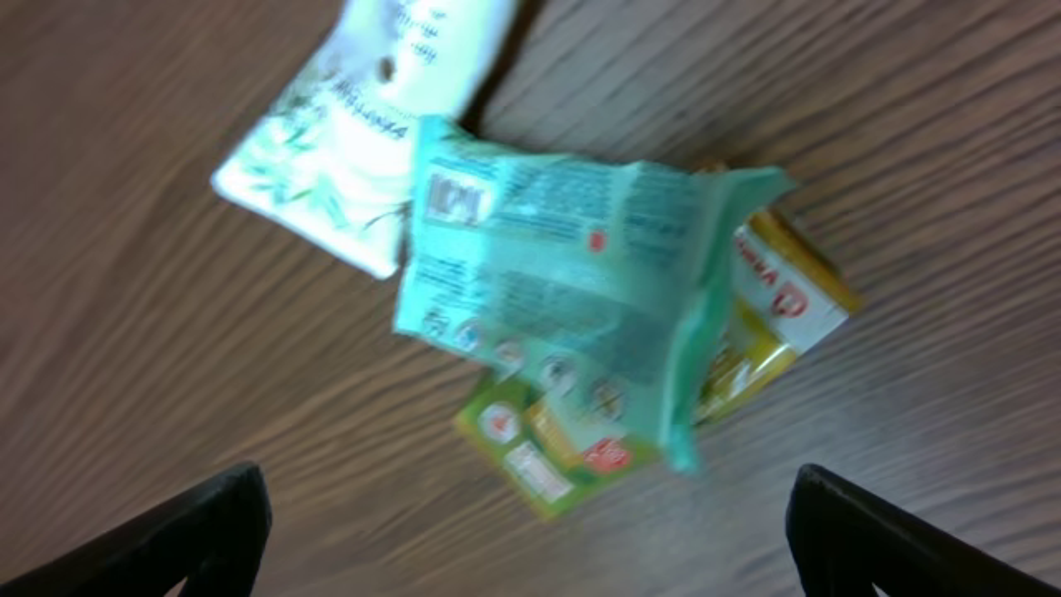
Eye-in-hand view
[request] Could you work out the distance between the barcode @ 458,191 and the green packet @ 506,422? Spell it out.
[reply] eight centimetres
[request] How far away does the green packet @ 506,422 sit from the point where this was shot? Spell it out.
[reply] nineteen centimetres
